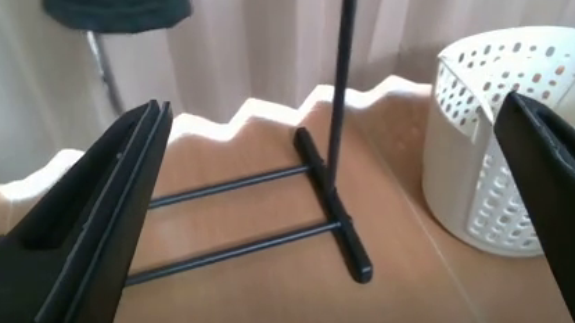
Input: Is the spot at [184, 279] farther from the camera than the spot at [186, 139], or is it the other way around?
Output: spot at [186, 139]
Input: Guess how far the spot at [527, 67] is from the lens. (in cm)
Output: 96.3
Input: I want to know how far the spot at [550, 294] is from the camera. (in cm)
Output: 86.8
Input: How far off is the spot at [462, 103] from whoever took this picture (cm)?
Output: 98.3
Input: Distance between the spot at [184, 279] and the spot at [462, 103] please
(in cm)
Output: 68.9
